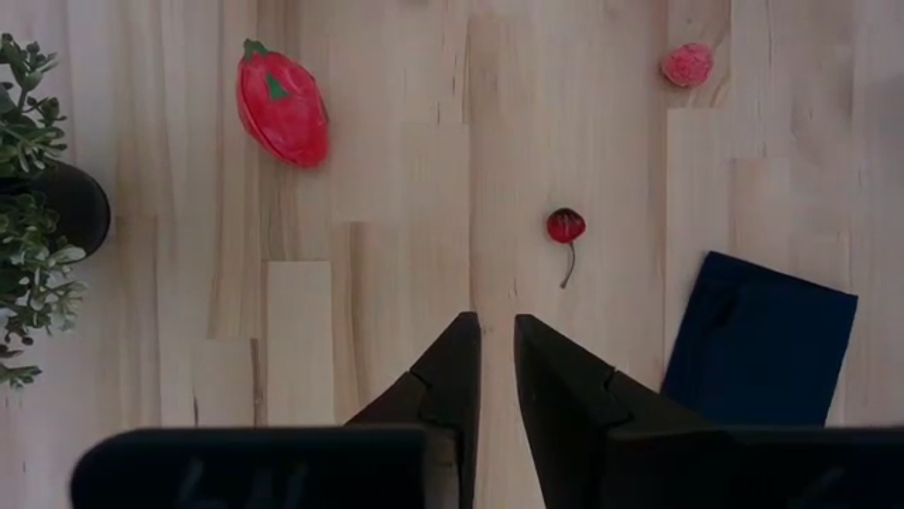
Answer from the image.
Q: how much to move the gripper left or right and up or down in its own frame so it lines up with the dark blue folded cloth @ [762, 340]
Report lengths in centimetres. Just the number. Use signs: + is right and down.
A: [20.2, 10.5]
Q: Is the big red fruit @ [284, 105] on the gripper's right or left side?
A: left
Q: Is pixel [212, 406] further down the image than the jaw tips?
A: yes
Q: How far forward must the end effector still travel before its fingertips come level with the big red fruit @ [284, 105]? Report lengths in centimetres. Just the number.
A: 17.5
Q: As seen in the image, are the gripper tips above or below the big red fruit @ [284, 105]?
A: below
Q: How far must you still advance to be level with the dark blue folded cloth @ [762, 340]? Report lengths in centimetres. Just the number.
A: 18.0
